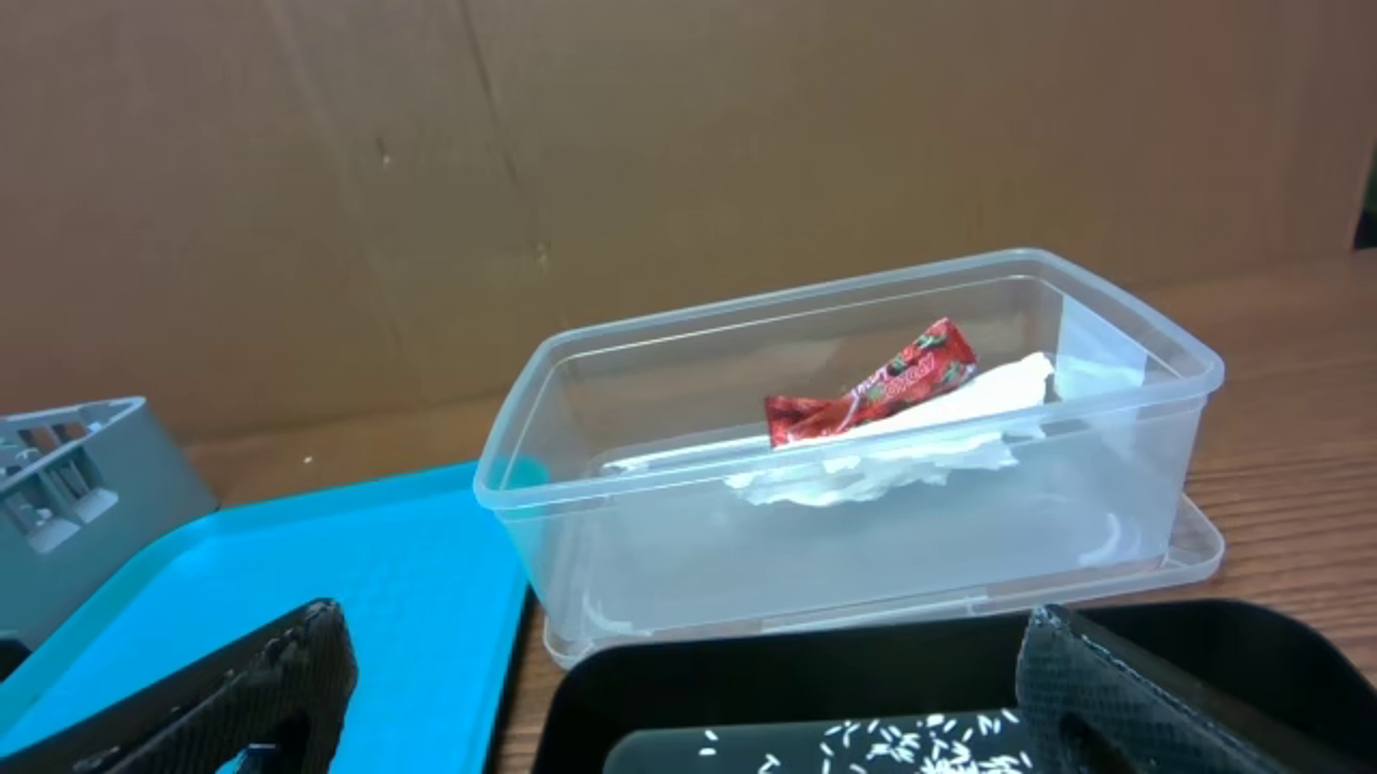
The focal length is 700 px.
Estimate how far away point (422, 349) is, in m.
0.66
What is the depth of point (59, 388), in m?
0.69
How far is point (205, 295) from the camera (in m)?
0.64
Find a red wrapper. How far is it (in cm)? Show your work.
Position in the image: (930, 368)
Edges: (771, 434), (967, 345)
Size in pixels = √((967 - 771)² + (434 - 345)²) = 215 px
Physical size ≈ 13.2 cm
Distance from the camera = focal length · physical size / size in pixels = 700 · 13.2 / 215 = 43.0 cm
